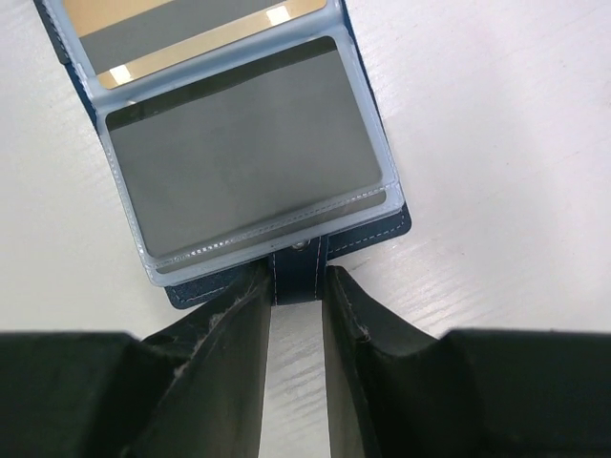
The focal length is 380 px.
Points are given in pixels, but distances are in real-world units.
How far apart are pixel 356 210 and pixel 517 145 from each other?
0.256ft

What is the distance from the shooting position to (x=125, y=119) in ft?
0.429

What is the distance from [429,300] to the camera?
0.170 metres

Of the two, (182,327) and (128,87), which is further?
(128,87)

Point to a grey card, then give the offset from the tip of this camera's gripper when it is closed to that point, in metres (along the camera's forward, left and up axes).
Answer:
[247, 153], offset (-0.018, 0.017, 0.047)

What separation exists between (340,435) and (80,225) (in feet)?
0.417

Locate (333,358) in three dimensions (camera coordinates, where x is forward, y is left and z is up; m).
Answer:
(0.103, -0.008, -0.034)

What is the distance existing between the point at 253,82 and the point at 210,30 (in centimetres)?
2.2

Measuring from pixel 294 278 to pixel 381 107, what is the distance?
2.96 inches

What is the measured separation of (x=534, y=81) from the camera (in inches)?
5.91

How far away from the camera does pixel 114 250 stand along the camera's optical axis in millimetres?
155

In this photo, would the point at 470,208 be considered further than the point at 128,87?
Yes

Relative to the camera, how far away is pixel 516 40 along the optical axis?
14.6 cm

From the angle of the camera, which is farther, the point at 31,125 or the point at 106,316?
the point at 106,316

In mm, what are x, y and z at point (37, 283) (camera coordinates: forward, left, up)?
(155, 111, -20)

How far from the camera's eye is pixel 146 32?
0.411ft

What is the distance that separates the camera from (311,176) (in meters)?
0.133

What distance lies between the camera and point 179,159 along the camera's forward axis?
0.132 metres
